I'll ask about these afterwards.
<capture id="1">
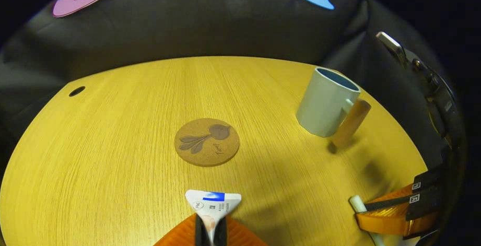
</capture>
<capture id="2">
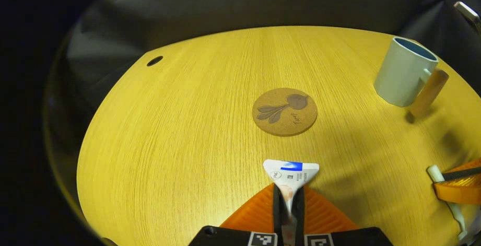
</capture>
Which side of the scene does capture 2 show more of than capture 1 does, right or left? left
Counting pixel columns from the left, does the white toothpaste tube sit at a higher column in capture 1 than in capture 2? no
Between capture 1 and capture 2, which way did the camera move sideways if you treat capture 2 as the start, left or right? right
